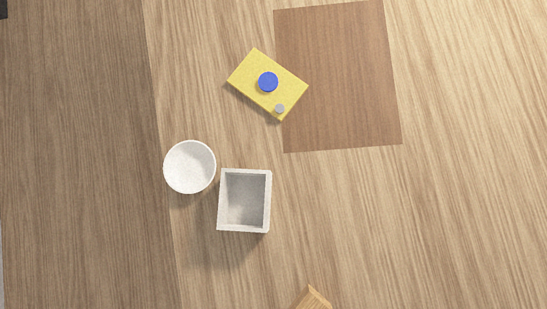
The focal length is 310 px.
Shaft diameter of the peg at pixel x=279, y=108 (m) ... 0.019 m
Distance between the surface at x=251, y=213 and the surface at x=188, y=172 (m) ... 0.145 m
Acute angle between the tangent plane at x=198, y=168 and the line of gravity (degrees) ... 90 degrees
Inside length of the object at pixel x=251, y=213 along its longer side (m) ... 0.091 m
